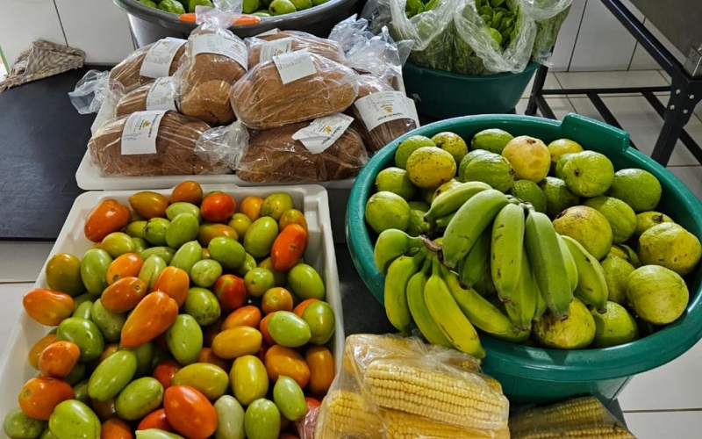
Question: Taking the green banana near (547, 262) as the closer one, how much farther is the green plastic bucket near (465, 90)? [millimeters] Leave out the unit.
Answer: 615

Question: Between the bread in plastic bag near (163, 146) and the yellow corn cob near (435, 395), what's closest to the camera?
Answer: yellow corn cob

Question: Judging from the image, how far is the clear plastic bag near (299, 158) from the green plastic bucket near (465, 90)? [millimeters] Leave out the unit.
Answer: 398

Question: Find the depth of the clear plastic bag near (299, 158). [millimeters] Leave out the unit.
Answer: 1361

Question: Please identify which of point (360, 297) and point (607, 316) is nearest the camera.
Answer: point (607, 316)

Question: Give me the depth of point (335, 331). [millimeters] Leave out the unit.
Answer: 1142

